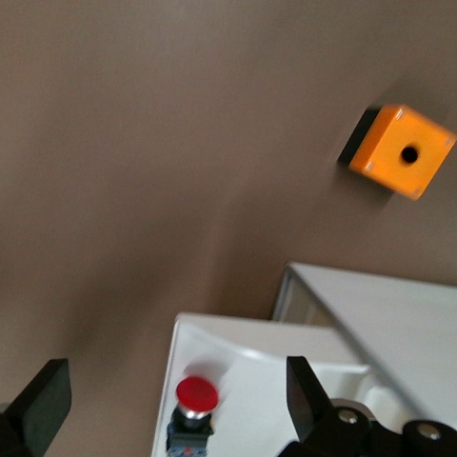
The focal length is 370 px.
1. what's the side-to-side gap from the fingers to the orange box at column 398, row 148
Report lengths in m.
right by 0.215 meters
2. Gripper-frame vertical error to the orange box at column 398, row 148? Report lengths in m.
up by 0.119 meters
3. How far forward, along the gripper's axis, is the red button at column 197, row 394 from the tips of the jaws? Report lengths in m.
0.142 meters
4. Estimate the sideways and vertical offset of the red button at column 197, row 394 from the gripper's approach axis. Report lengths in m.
right by 0.007 meters; down by 0.099 meters
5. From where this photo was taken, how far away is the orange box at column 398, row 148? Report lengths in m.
0.379 meters
